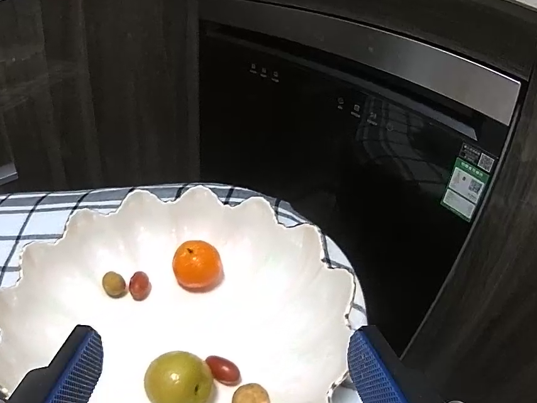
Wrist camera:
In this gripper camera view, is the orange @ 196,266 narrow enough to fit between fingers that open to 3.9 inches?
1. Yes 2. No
1
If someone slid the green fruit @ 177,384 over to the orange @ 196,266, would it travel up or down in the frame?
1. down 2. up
2
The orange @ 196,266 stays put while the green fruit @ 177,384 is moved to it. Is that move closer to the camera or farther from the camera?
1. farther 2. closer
1
